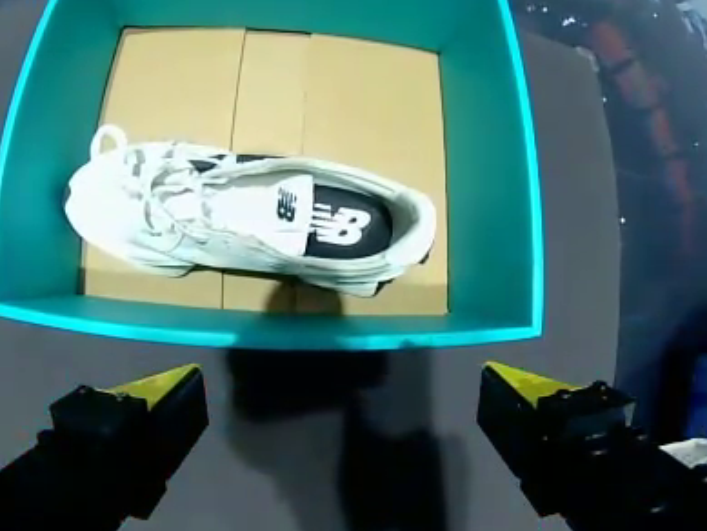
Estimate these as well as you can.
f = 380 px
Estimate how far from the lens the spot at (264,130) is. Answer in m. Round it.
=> The depth of the spot at (264,130) is 0.34 m.
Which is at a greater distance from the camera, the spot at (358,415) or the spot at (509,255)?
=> From the camera's viewpoint, the farther of the spot at (358,415) and the spot at (509,255) is the spot at (358,415).
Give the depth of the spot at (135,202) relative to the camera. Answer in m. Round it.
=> The spot at (135,202) lies at roughly 0.23 m from the camera.
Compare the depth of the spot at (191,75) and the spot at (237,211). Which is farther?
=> When the spot at (191,75) and the spot at (237,211) are compared by camera distance, the farther is the spot at (191,75).
